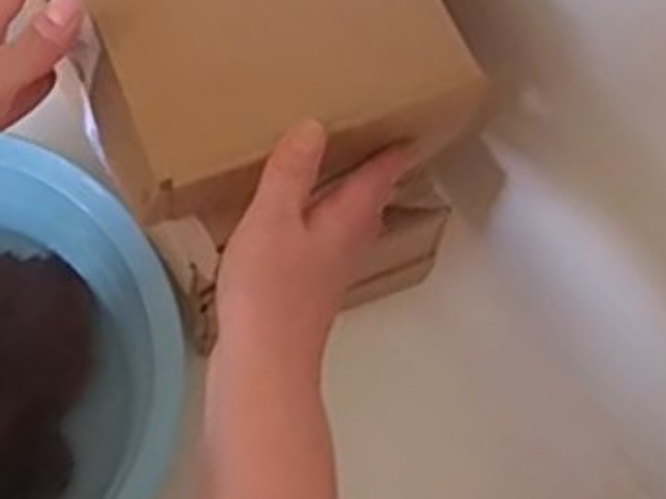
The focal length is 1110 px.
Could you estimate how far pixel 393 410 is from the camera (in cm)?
72.5

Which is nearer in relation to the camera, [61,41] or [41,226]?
[61,41]

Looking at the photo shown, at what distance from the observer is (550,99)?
616 millimetres

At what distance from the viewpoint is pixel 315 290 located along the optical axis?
449 mm

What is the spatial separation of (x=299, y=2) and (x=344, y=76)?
45 millimetres

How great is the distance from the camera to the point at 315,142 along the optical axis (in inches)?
18.83

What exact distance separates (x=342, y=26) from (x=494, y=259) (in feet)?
0.753

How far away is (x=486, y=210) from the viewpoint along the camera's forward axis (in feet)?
2.395

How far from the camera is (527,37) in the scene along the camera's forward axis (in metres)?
0.618

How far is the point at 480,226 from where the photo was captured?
732 mm

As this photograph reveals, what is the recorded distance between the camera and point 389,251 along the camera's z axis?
679 millimetres

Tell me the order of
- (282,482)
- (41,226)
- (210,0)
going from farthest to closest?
1. (41,226)
2. (210,0)
3. (282,482)

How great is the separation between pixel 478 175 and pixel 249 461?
0.363 m

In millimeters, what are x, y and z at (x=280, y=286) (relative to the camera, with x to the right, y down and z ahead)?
(-21, 14, 441)

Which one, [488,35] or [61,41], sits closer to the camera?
[61,41]

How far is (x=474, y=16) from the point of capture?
629mm

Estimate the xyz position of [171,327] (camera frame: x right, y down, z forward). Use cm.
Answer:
(-8.5, 4.2, 59.0)

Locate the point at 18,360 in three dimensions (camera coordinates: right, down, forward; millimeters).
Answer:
(-192, 69, 667)

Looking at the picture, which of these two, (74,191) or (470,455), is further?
(470,455)

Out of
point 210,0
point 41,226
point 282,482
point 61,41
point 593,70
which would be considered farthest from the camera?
point 41,226

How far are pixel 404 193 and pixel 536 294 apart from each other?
11.6cm

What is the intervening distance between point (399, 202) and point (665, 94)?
0.498 feet

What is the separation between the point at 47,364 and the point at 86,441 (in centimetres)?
6.5
